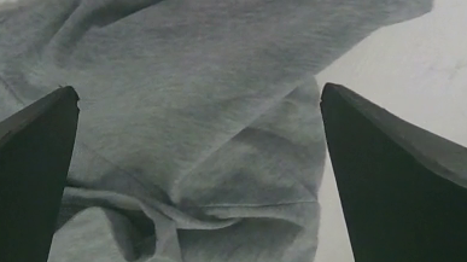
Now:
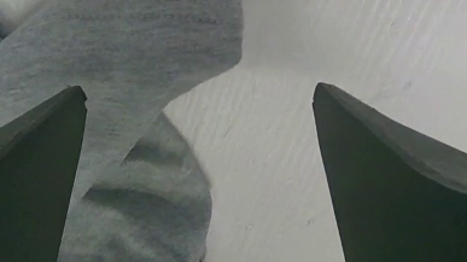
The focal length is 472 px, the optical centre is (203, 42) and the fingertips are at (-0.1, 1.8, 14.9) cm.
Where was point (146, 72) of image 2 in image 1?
[368, 9]
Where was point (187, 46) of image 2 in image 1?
out of view
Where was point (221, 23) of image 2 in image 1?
out of view
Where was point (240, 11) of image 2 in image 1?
out of view
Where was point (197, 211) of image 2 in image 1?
[314, 150]
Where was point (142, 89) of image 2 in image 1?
[359, 25]
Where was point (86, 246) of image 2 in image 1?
[207, 180]
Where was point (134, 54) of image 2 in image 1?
out of view
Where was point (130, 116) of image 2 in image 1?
[334, 49]
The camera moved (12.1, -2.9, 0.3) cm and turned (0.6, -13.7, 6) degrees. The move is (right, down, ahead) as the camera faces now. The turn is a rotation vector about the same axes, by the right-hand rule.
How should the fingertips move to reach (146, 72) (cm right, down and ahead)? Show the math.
In image 1: (368, 9)
Lens distortion: small
Corrected for the turn = (368, 9) rotated by (-0.6, 13.7, -6) degrees = (504, -15)
Disparity in x = 504 - 146 = 358 px
Pixels from centre = 504 - 203 = 301 px
Depth = (focal length · move right - pixels from centre · move ahead) / disparity = (472 · 12.1 - 301 · 0.3) / 358 = (5711.2 - 90.3) / 358 = 5620.9 / 358 = 15.7 cm
Right of the camera = (x - centre x) · depth / focal length = (146 - 203) · 15.7 / 472 = -1.9 cm
Down from the camera = (y - centre y) · depth / focal length = (72 - 42) · 15.7 / 472 = 1.0 cm
Offset = (right, down, depth) - fingertips = (-1.9, 1.0, 15.7) - (-0.1, 1.8, 14.9) = (-1.8, -0.8, 0.8) cm
Between the fingers? maybe
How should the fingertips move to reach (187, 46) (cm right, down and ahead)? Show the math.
In image 1: out of view, so can't triangulate
Estimated depth ≈ 15.7 cm
Right of the camera = (x - centre x) · depth / focal length = (187 - 203) · 15.7 / 472 = -0.5 cm
Down from the camera = (y - centre y) · depth / focal length = (46 - 42) · 15.7 / 472 = 0.1 cm
Offset = (right, down, depth) - fingertips = (-0.5, 0.1, 15.7) - (-0.1, 1.8, 14.9) = (-0.4, -1.7, 0.8) cm
Between the fingers? no
